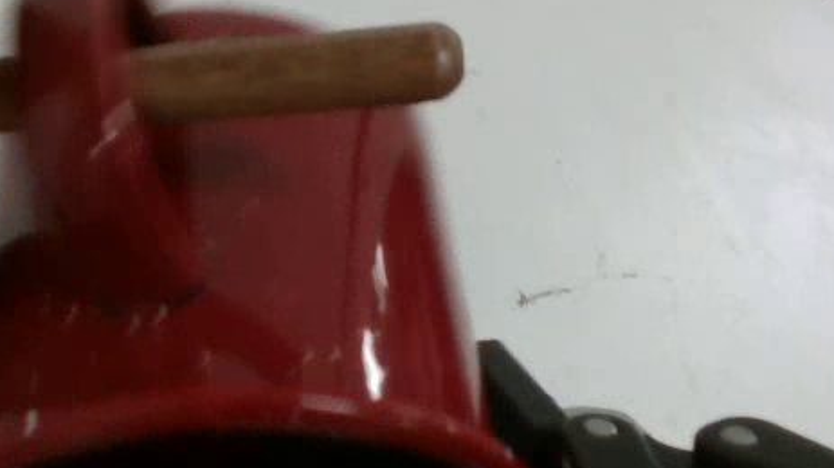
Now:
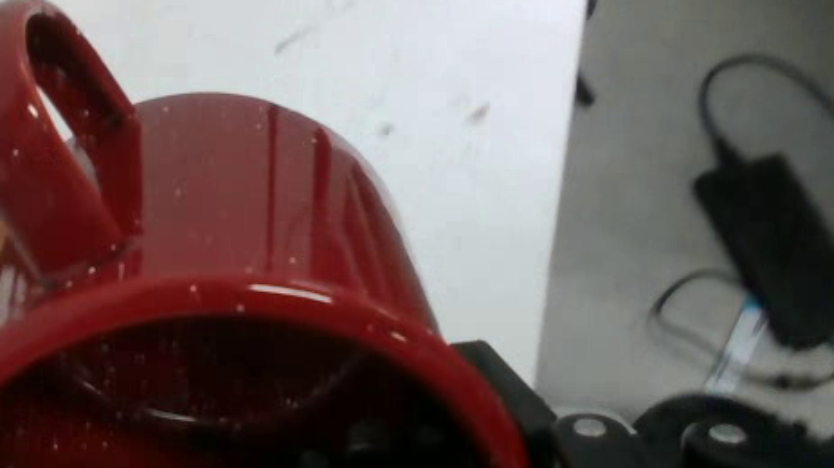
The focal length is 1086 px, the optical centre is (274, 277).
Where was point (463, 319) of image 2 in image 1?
out of view
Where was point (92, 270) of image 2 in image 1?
moved
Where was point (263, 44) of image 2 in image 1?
[496, 291]
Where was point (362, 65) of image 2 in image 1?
[636, 380]
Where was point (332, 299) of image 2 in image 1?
moved
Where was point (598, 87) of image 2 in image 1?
hidden
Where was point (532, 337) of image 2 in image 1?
out of view
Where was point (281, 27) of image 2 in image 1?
[525, 277]
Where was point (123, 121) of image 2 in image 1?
moved
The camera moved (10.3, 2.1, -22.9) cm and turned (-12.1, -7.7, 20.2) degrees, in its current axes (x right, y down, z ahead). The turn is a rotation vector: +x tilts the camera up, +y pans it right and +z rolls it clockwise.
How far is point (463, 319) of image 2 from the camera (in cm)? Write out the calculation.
In image 1: out of view, so can't triangulate
Depth ≈ 48.9 cm
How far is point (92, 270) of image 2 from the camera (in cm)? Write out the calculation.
In image 1: it moved, so can't triangulate
Depth ≈ 13.6 cm
